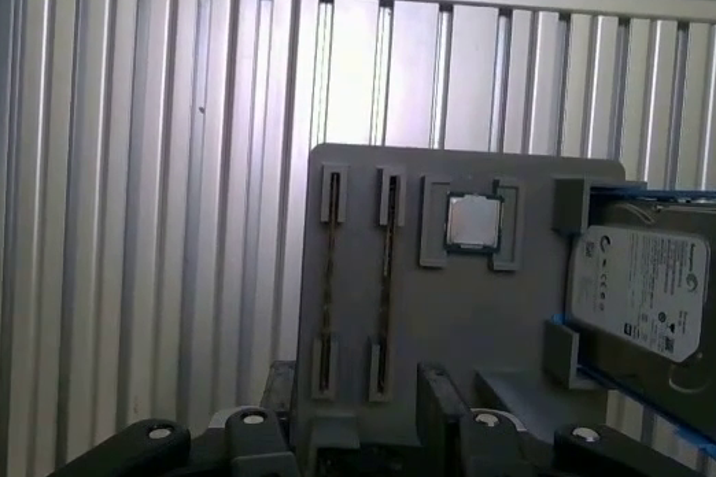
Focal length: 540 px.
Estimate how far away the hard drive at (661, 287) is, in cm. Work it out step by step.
True size ~ 10.0 cm
Opposite edges: (661, 202), (661, 410)
Apparent size = 410 - 202 = 208 px
Distance = focal length * true size / apparent size = 540 * 10.0 / 208 = 26.0 cm
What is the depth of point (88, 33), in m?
0.354
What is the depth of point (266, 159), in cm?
35.6
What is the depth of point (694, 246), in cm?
24.0
